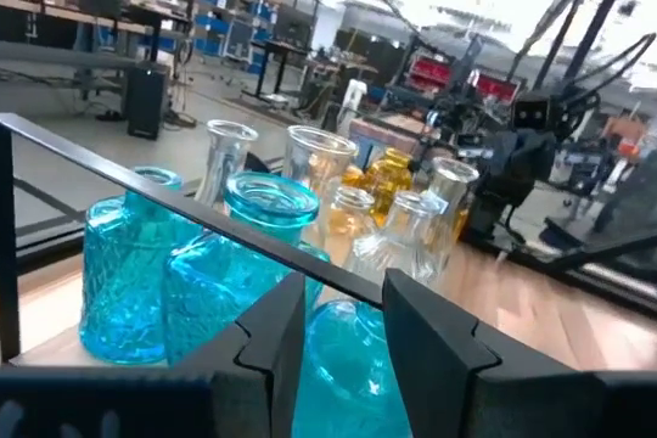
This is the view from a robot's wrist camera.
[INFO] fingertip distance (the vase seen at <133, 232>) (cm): 14.5
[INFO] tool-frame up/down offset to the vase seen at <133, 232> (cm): down: 2.1
